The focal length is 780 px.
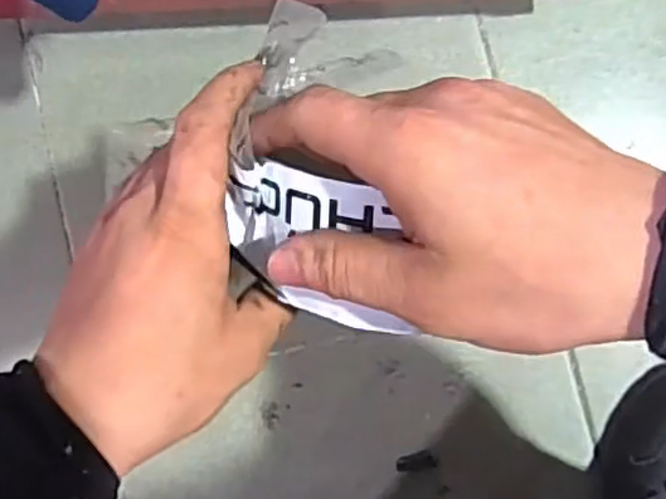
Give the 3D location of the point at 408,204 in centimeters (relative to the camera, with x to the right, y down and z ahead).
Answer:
(2.3, -1.4, 23.8)

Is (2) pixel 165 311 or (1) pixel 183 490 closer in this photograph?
(2) pixel 165 311

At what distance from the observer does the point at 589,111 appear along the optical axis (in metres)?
0.693

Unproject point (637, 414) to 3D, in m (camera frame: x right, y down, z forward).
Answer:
(0.242, 0.130, 0.660)

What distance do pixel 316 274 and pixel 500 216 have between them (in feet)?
0.224

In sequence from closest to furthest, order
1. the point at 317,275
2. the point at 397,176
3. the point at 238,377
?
the point at 397,176 < the point at 317,275 < the point at 238,377

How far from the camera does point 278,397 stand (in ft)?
2.285

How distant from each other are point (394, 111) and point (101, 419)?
0.477 feet

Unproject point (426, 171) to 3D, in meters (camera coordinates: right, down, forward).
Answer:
(0.028, -0.024, 0.235)

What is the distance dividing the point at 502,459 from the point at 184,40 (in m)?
0.459

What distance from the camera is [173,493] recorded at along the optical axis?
689mm

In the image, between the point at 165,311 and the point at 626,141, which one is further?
the point at 626,141

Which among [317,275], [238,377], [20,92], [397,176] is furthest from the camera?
[20,92]

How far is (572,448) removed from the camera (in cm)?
69.4

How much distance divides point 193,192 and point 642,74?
53.9cm

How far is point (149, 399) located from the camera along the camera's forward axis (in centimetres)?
27.6

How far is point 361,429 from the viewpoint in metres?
0.691

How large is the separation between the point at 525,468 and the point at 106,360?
51.0cm

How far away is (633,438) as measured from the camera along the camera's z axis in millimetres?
662

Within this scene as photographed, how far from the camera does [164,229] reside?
278mm

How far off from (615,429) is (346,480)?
0.226 metres

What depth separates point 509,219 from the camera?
0.752ft

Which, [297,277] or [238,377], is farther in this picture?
[238,377]
